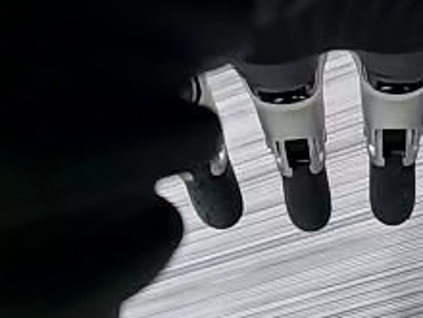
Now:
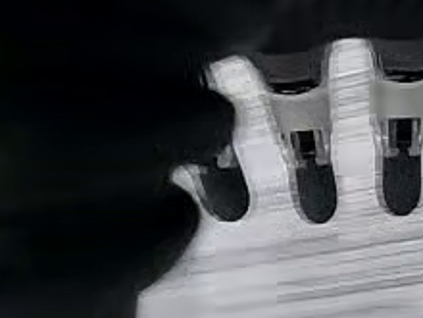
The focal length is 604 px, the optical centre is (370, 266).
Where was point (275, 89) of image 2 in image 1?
on the gripper
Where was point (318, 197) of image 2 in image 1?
on the gripper
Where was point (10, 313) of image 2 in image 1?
on the gripper
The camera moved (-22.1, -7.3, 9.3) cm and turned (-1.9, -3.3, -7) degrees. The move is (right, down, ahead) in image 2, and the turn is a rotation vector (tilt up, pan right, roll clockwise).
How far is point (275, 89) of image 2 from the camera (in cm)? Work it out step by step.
Same point in image 1: it moves with the camera, so can't triangulate
Estimated depth: about 12.8 cm
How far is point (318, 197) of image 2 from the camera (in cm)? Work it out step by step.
Same point in image 1: it moves with the camera, so can't triangulate
Estimated depth: about 19.5 cm
